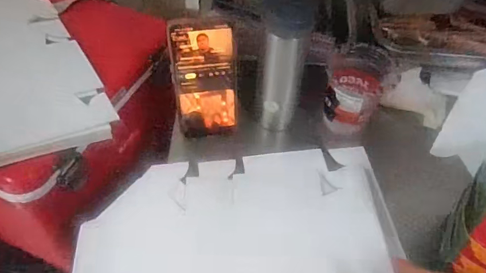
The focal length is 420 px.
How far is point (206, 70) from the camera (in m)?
0.522
